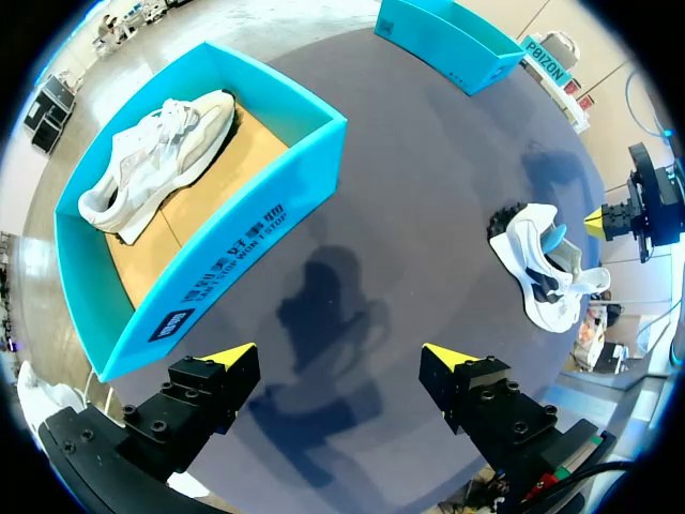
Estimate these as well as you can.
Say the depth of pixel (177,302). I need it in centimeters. About 17.1cm.
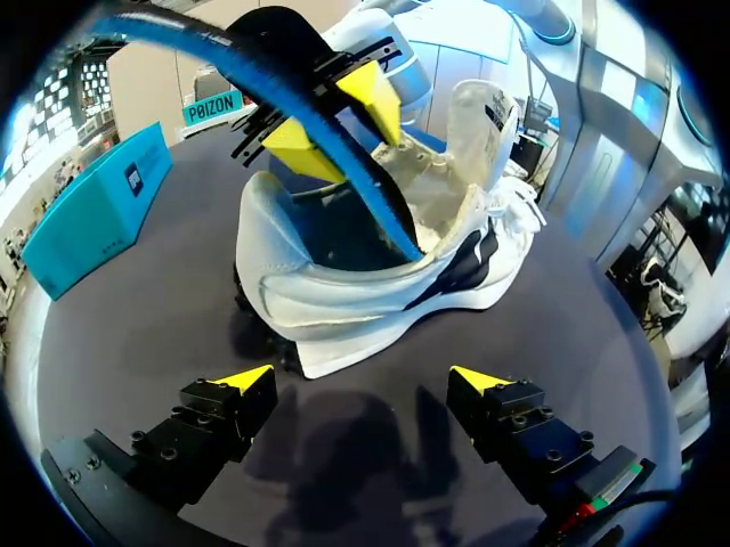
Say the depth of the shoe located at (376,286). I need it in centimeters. About 11.0cm.
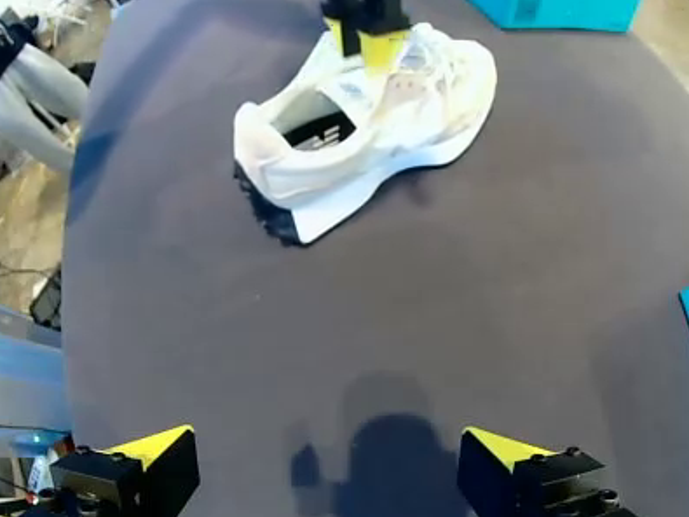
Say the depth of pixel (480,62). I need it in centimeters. About 31.2cm.
